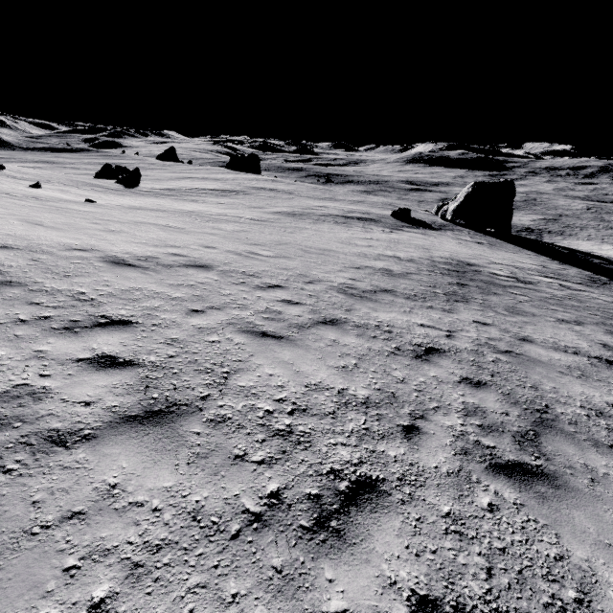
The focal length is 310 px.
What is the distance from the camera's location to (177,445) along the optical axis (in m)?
2.99

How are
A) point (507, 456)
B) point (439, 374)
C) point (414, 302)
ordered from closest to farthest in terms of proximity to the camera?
point (507, 456), point (439, 374), point (414, 302)

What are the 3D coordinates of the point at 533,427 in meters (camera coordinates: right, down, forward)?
(3.64, 1.95, 4.92)

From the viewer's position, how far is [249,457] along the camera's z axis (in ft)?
10.1

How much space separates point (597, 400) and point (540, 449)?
3000 millimetres

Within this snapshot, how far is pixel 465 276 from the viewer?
1507 cm

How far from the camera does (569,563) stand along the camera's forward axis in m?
2.94

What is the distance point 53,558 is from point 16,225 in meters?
9.52

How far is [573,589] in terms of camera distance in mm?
2729

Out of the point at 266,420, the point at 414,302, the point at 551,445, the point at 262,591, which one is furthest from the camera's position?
the point at 414,302

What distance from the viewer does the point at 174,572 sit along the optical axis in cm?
211

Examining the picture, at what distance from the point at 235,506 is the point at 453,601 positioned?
187 centimetres

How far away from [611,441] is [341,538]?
17.6 feet

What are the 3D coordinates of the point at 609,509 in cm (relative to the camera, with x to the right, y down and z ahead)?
(372, 248, 376)

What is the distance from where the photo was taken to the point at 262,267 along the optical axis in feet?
32.1

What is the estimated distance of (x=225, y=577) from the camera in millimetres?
2162

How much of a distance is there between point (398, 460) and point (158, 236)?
1061cm

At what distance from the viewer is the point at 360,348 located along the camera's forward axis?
5.94 metres

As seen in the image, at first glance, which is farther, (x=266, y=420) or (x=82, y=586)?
(x=266, y=420)

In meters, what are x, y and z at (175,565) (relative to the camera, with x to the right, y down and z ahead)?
(-0.91, 1.81, 2.14)

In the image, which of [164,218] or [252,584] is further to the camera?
[164,218]

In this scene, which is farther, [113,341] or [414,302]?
[414,302]

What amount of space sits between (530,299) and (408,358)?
10.5 meters
